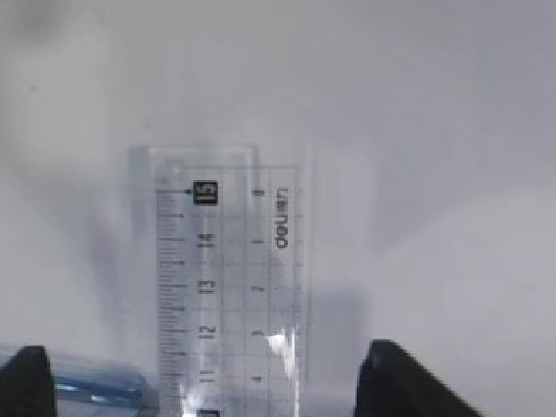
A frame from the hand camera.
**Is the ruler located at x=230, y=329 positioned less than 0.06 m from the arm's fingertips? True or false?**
True.

